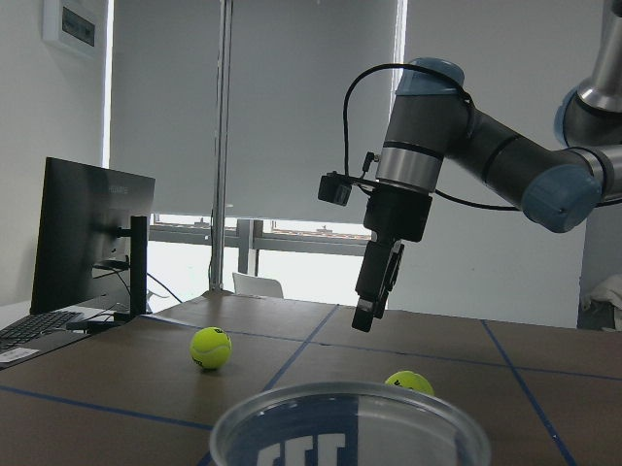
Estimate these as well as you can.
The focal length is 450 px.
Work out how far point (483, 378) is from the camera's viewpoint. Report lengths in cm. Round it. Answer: Approximately 79cm.
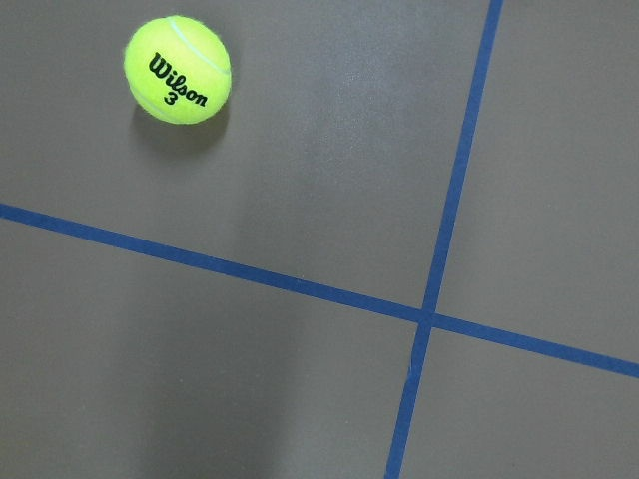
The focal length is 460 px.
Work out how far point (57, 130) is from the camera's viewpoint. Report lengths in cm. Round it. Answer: Approximately 34cm.
